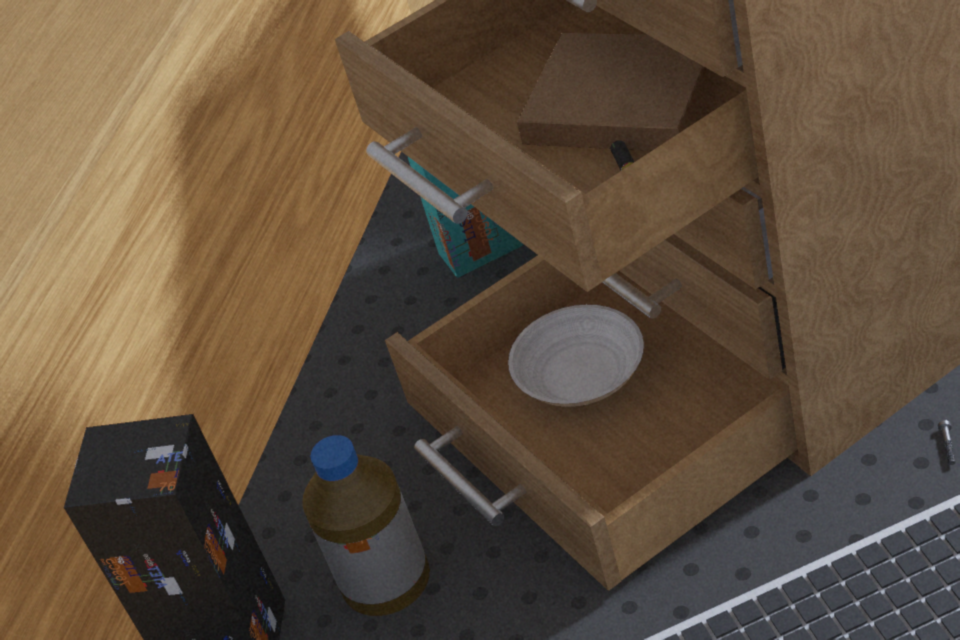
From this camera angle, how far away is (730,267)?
1.138 meters

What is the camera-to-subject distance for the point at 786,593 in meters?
1.156

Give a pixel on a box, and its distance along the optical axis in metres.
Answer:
[171,533], 1.108 metres

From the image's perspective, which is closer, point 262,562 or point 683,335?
point 262,562

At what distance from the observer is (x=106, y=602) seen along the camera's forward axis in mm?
1568

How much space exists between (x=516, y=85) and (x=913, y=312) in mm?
325

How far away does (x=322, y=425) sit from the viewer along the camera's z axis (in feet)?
4.571

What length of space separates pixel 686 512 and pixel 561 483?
9.7cm

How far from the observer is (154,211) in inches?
63.92

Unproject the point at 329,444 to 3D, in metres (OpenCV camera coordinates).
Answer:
(-0.103, 0.085, 1.173)

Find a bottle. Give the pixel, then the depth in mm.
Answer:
(364, 529), 1175 mm

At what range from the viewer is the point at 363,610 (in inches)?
48.81

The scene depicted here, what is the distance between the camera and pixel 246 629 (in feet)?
3.867

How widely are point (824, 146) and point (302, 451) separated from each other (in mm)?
519

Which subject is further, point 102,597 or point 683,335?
point 102,597

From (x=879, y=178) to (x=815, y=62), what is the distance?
4.99 inches

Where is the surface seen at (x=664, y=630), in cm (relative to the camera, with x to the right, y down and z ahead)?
(12.5, 21.1, 116.1)

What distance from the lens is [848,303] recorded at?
116.6cm

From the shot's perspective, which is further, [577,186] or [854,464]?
[854,464]
